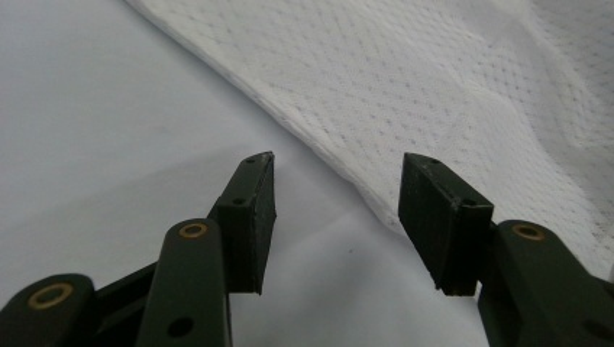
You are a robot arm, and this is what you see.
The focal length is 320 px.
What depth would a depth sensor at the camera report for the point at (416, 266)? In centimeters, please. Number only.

13.2

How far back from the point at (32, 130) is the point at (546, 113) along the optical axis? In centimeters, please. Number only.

9.3

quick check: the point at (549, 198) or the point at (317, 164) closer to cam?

point at (317, 164)

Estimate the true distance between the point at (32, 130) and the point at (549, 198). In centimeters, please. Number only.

24.4

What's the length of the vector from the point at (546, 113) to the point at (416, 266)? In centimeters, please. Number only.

14.7

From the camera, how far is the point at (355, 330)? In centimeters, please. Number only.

11.6

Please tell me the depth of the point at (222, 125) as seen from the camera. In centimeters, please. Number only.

12.7

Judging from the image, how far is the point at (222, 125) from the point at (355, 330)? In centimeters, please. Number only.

9.4

